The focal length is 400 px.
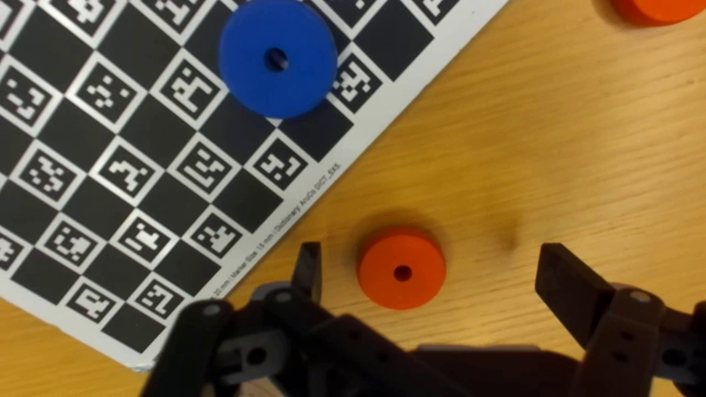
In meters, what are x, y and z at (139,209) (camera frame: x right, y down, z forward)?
(-0.083, 0.003, 0.156)

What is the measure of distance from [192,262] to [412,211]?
93 mm

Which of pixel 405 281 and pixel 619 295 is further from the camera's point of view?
pixel 405 281

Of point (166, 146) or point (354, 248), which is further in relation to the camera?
point (354, 248)

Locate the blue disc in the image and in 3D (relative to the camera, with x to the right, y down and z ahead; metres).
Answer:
[253, 71], at (-0.032, -0.041, 0.129)

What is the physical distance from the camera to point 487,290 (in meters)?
0.182

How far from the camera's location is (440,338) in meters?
0.190

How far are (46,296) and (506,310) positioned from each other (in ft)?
0.650

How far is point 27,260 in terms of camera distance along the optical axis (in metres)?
0.162

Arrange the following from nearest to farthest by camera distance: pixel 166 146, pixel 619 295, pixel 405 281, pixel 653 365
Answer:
pixel 653 365 → pixel 619 295 → pixel 166 146 → pixel 405 281

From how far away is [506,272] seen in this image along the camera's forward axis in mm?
178

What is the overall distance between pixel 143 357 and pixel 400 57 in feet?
0.555

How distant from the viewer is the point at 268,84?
0.430 ft

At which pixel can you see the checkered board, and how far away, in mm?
[380,121], 148 mm

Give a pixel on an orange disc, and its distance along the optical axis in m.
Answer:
(401, 268), 0.172 m

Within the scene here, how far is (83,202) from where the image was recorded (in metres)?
0.153

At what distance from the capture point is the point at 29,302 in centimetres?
16.9

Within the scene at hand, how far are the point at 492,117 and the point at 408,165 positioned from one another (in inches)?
1.44

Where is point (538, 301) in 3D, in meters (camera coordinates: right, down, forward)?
(0.083, 0.046, 0.184)

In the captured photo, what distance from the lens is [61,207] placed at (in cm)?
15.4
